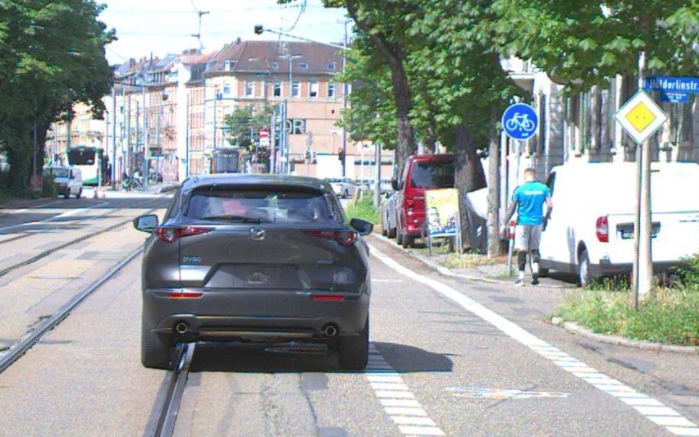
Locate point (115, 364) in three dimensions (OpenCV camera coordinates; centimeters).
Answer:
(-187, 117, 2248)

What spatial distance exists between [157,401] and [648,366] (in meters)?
6.81

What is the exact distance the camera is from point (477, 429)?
1765 cm

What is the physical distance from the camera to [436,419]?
1816cm

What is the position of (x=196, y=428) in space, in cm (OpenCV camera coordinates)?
(-93, 126, 1700)

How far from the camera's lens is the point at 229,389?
2003 centimetres

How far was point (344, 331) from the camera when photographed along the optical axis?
21.0m

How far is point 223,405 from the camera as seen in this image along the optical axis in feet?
61.9

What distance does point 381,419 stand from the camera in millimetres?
17995

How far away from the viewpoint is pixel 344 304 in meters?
21.0

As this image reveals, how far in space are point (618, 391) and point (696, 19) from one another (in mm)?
10125

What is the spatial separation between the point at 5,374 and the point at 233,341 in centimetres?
181

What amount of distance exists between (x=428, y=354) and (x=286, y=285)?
13.1 ft

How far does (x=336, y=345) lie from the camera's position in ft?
70.2

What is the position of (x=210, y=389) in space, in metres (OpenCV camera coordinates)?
(-0.99, 1.21, 19.99)

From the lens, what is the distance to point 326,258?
20990mm
